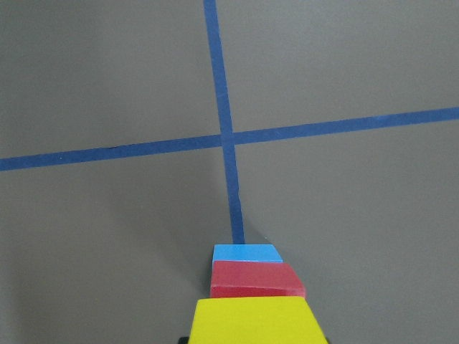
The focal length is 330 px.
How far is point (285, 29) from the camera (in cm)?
26.7
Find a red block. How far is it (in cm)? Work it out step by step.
Pixel: (234, 279)
Opposite edges: (212, 279), (299, 279)
Apparent span = 299 − 212 = 87 px
Real span ≈ 5.2 cm
Distance = focal length × real span / apparent span = 330 × 5.2 / 87 = 19.7 cm
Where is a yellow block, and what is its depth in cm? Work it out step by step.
Pixel: (270, 319)
Opposite edges: (193, 320), (315, 320)
Apparent span = 315 − 193 = 122 px
Real span ≈ 5.3 cm
Distance = focal length × real span / apparent span = 330 × 5.3 / 122 = 14.3 cm
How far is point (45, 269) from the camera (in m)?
0.270
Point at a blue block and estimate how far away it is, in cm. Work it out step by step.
Pixel: (259, 252)
Opposite edges: (213, 253), (277, 253)
Apparent span = 277 − 213 = 64 px
Real span ≈ 4.7 cm
Distance = focal length × real span / apparent span = 330 × 4.7 / 64 = 24.2 cm
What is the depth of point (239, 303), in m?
0.159
